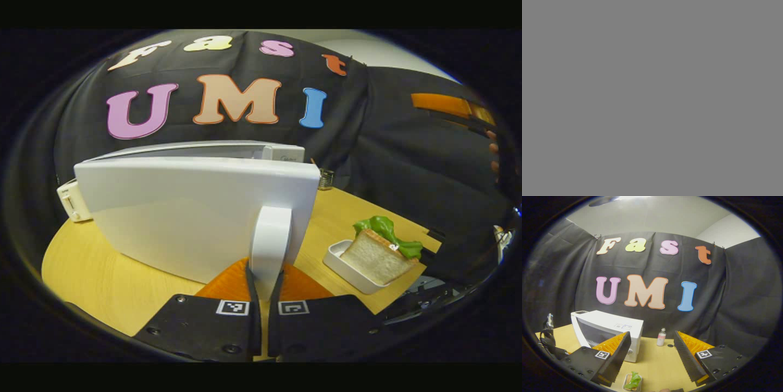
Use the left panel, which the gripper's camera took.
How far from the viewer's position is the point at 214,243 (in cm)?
15.3

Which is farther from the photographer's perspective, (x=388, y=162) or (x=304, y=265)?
(x=388, y=162)

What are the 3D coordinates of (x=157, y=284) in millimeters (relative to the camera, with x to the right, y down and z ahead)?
(-170, 163, 213)

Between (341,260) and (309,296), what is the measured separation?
19.5 centimetres

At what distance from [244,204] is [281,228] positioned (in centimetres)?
3.4

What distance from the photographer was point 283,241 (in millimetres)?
108

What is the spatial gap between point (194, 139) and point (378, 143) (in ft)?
2.822

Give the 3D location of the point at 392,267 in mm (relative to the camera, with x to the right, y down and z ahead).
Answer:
(186, 113, 173)

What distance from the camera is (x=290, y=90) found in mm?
611

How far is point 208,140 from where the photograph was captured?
23.86 inches

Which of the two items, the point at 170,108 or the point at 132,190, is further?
the point at 170,108

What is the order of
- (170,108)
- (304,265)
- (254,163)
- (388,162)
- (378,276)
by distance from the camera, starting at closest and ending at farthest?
(254,163) < (378,276) < (304,265) < (170,108) < (388,162)

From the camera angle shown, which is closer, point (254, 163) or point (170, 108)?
point (254, 163)

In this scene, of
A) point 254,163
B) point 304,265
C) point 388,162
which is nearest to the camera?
point 254,163

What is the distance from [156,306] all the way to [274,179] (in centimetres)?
26.4

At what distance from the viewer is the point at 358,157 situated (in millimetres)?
821

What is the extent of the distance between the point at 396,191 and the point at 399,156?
0.237 metres

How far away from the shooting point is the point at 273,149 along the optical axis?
279 mm

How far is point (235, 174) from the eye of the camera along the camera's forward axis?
0.115m

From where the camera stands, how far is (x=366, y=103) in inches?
26.47

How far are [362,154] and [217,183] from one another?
2.997ft

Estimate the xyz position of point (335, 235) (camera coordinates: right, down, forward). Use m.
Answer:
(0.177, 0.107, 0.381)

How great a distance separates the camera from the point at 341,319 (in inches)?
2.07
